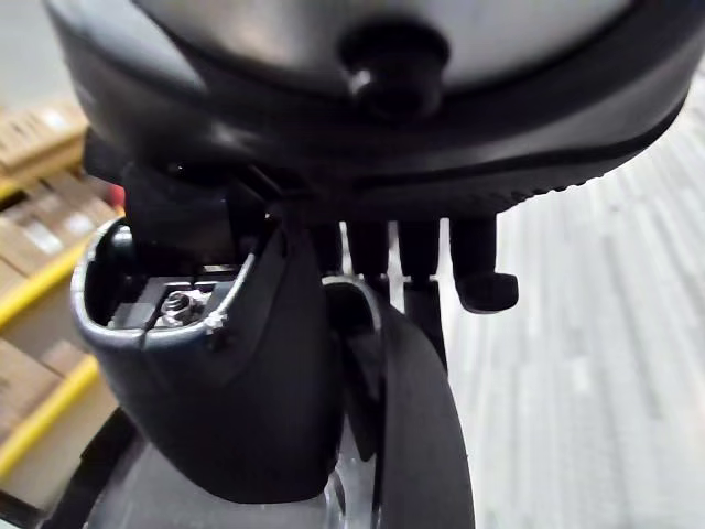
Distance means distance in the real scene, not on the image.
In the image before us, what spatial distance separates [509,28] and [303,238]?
0.049 meters

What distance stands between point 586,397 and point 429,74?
0.750m

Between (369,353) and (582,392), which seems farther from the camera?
(582,392)

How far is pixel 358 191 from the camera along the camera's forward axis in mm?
66

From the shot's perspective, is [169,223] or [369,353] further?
[369,353]

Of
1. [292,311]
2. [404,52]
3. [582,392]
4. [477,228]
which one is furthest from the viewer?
[582,392]

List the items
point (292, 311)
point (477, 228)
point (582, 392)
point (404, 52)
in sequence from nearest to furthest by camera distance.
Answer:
point (404, 52), point (292, 311), point (477, 228), point (582, 392)

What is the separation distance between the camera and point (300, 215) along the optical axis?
0.070 metres

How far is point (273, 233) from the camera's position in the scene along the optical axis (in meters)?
0.062

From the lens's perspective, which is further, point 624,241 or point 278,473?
point 624,241

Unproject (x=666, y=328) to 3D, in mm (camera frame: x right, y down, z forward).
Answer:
(568, 109, 604)

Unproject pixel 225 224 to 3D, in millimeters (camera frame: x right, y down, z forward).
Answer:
(-23, -8, 56)

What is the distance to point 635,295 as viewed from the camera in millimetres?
677

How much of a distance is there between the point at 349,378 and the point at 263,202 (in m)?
0.047

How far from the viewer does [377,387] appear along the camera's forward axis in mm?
78

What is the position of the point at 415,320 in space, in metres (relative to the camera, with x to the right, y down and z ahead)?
(0.025, 0.022, 0.143)

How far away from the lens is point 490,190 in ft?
0.230

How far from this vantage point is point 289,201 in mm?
66

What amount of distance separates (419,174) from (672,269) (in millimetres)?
867

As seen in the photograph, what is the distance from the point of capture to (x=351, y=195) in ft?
0.224

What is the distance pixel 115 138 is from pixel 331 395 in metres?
0.065

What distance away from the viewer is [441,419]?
3.34 inches
